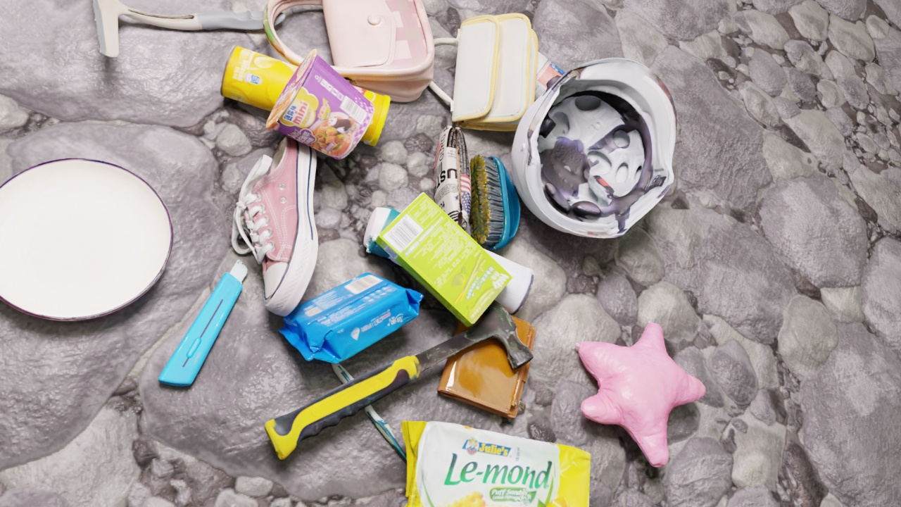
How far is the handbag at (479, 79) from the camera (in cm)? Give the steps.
Opposite edges: (485, 14), (485, 130)
True size across the line of sight ≈ 17.2 cm
Size in the image = 130 - 14 = 116 px
Focal length ≈ 650 px
Depth = focal length * true size / size in the image = 650 * 17.2 / 116 = 96.4 cm
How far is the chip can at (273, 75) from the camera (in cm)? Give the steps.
Opposite edges: (224, 69), (385, 122)
True size across the line of sight ≈ 22.7 cm
Size in the image = sqrt((385 - 224)^2 + (122 - 69)^2) = 169 px
Depth = focal length * true size / size in the image = 650 * 22.7 / 169 = 87.3 cm
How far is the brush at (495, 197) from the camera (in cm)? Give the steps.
Opposite edges: (494, 156), (495, 250)
True size across the line of sight ≈ 13.3 cm
Size in the image = sqrt((495 - 494)^2 + (250 - 156)^2) = 94 px
Depth = focal length * true size / size in the image = 650 * 13.3 / 94 = 92.0 cm
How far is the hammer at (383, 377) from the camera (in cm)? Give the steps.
Opposite edges: (277, 454), (517, 329)
True size across the line of sight ≈ 31.8 cm
Size in the image = sqrt((517 - 277)^2 + (454 - 329)^2) = 271 px
Depth = focal length * true size / size in the image = 650 * 31.8 / 271 = 76.3 cm
